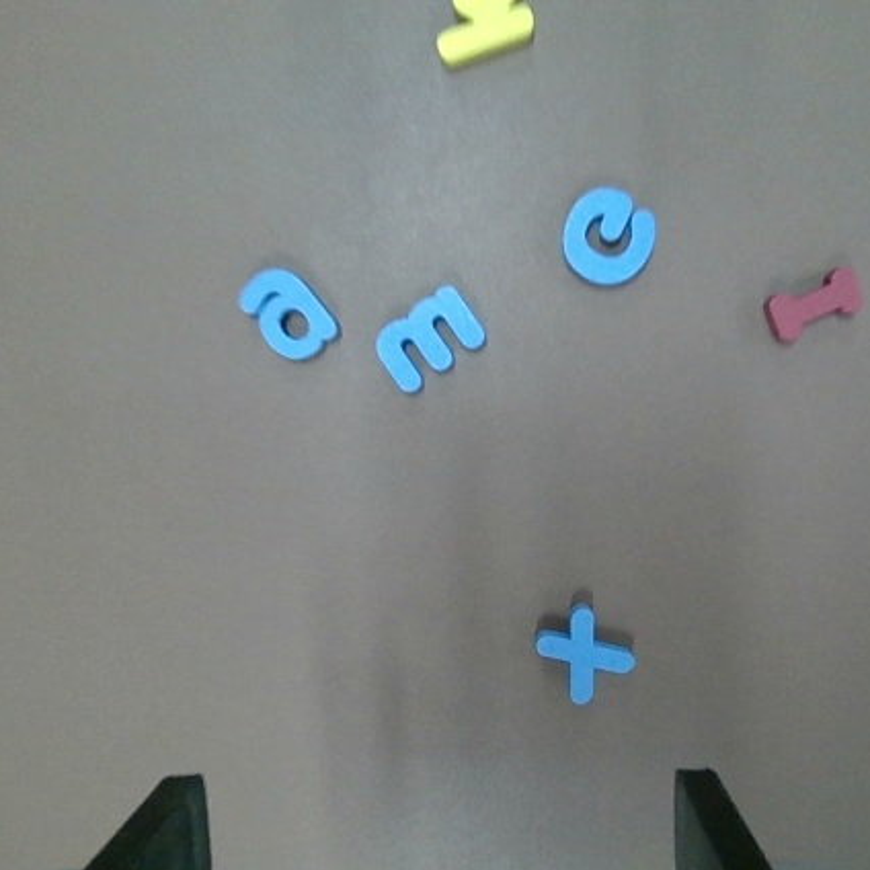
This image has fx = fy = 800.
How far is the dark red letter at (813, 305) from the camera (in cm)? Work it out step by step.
True size ≈ 3.5 cm
Edge pixels: (768, 325), (860, 285)
Size in pixels = √((860 - 768)² + (325 - 285)²) = 100 px
Distance from the camera = focal length · true size / size in pixels = 800 · 3.5 / 100 = 28.0 cm
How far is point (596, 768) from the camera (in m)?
0.315
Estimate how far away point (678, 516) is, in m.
0.298
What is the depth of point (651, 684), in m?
0.309
